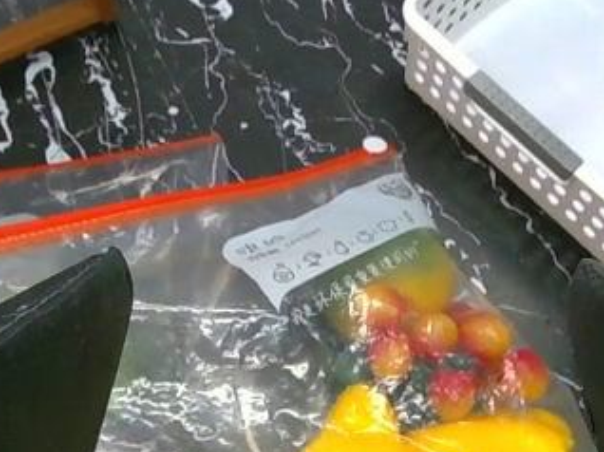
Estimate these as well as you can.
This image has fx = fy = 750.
Input: How far into the scene is point (4, 130), counting from the camera? Answer in millimetres. Number only.
Output: 495
Input: How far into the scene is point (173, 445), counting from the camera? Answer in millimetres. Number only.
Output: 358
Input: How far into the scene is point (173, 433), counting from the camera? Answer in millimetres. Number only.
Output: 360
Input: How far into the scene is point (603, 350), counting from the camera? Answer in millimetres. Number only.
Output: 125
